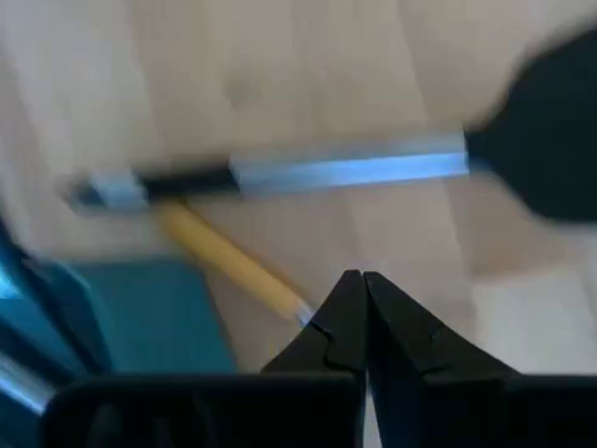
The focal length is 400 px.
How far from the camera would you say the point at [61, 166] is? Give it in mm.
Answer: Around 268 mm.
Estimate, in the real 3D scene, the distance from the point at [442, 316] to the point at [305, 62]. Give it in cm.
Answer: Roughly 14.1 cm in a straight line.
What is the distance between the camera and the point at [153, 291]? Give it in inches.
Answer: The point at [153, 291] sits about 7.7 in away.
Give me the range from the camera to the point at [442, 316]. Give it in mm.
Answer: I'd estimate 188 mm.
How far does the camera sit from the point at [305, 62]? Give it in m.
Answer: Somewhere near 0.200 m.
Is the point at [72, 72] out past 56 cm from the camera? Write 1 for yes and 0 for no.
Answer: 0
